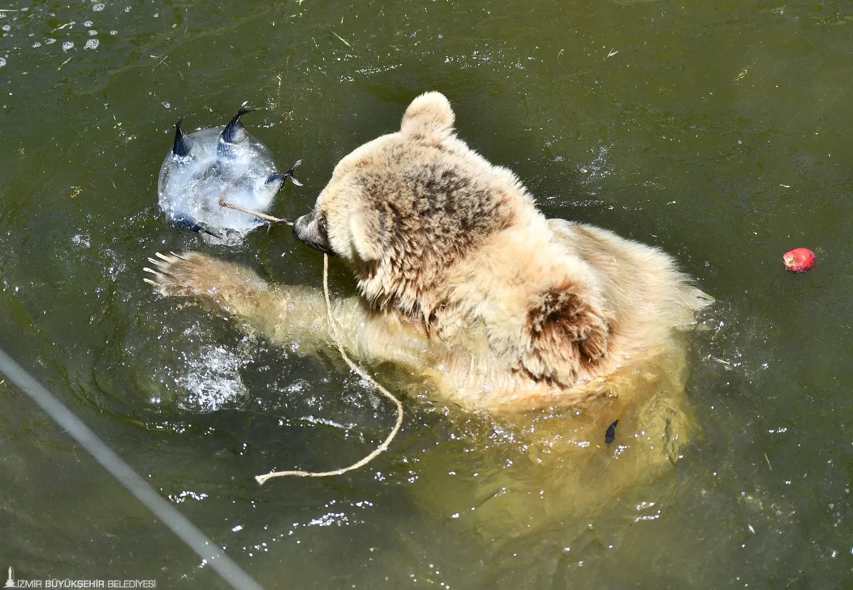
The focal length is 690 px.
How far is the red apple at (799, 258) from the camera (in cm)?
528.5
